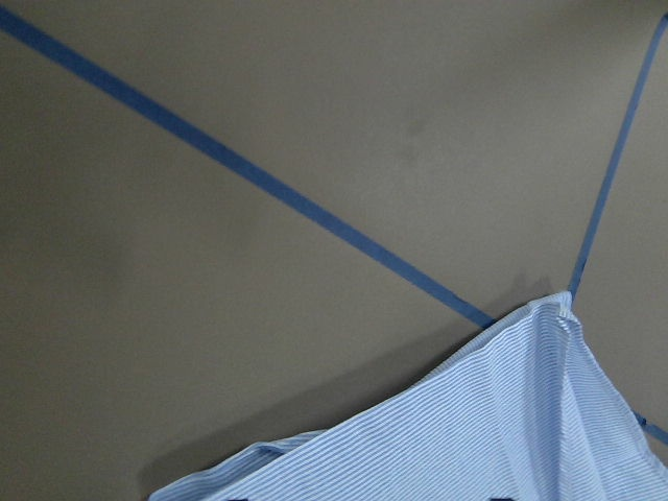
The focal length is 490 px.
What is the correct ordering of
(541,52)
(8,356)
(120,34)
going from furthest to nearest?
(541,52), (120,34), (8,356)

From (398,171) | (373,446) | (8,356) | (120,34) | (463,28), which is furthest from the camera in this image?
(463,28)

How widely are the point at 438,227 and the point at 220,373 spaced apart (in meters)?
0.16

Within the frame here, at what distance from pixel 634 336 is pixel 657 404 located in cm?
6.3

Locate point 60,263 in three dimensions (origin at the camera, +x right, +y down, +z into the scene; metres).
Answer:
(-0.125, 0.005, 0.221)

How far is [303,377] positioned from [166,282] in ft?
0.29

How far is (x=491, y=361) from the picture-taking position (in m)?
0.31

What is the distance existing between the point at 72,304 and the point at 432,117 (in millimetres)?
235

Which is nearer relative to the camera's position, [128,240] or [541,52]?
[128,240]

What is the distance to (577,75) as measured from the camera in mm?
379

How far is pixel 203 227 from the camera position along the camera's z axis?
0.25 m

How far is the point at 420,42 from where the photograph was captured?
31.4cm

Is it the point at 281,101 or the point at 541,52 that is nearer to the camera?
the point at 281,101

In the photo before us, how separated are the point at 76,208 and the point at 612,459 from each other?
392 millimetres

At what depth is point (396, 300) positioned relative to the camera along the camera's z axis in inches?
11.50

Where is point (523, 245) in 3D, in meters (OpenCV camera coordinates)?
(0.134, -0.005, 0.344)

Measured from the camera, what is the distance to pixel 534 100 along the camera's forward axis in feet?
1.17

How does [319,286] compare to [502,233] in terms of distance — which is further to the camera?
[502,233]

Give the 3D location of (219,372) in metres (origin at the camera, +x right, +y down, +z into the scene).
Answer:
(-0.059, 0.061, 0.250)

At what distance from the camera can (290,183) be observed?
0.890 feet

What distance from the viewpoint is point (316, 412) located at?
27.2 centimetres

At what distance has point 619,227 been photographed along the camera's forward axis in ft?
1.29

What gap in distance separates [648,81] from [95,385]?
48.3 cm
